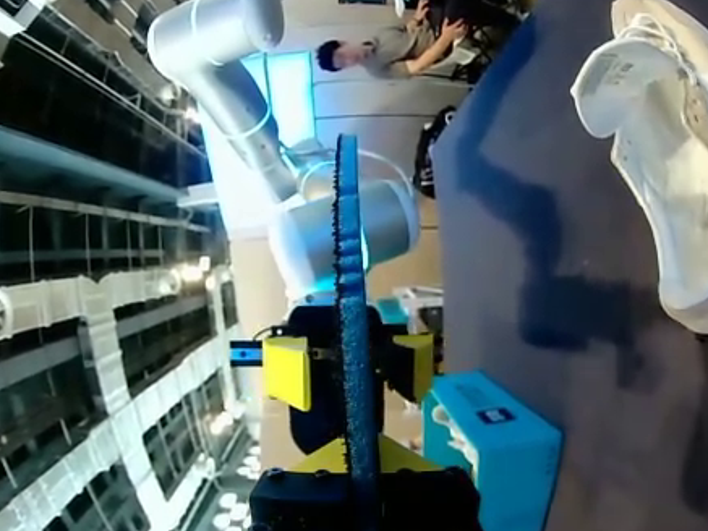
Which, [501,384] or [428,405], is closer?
[501,384]

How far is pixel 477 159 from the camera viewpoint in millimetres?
698

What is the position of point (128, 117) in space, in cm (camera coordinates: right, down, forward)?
(-406.5, -281.4, 482.9)

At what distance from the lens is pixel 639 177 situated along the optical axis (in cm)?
16.7

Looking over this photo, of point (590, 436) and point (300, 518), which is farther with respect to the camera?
point (590, 436)

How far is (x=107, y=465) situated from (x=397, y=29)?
586.5cm

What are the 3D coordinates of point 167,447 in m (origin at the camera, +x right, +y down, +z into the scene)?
(-3.442, 3.181, 4.901)

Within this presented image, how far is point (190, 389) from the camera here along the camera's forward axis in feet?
18.458

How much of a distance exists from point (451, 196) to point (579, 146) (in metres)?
0.562

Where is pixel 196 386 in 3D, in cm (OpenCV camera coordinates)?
(-309.2, 226.7, 587.9)

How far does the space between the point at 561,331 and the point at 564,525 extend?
0.994 ft

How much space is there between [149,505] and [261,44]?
243.69 inches

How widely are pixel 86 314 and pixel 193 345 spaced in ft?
9.082

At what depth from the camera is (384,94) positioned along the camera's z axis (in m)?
2.039

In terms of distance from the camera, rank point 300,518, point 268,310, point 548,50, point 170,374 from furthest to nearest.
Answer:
point 170,374 → point 268,310 → point 548,50 → point 300,518

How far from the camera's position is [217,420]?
650.7 cm

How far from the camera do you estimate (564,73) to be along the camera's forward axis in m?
0.342

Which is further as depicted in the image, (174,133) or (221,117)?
(174,133)

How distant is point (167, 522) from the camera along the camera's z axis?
396.9 centimetres

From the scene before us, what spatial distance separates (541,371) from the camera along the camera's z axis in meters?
0.463

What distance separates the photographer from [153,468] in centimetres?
438.8

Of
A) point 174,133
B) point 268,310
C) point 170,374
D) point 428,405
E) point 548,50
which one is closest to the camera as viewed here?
point 548,50

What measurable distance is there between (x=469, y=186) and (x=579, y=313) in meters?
0.466
